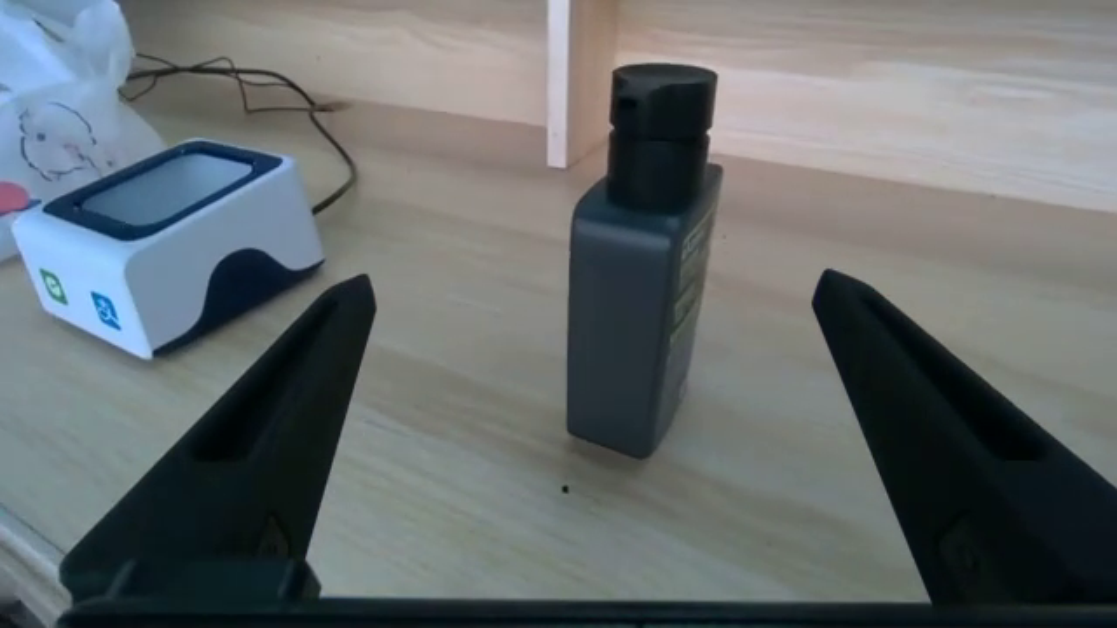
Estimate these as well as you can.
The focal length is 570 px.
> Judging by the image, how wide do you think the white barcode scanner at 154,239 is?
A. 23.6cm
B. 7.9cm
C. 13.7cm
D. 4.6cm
C
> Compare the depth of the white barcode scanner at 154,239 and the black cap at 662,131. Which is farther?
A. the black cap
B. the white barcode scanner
B
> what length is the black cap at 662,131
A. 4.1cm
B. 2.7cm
A
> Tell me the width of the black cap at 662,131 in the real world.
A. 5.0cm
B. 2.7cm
B
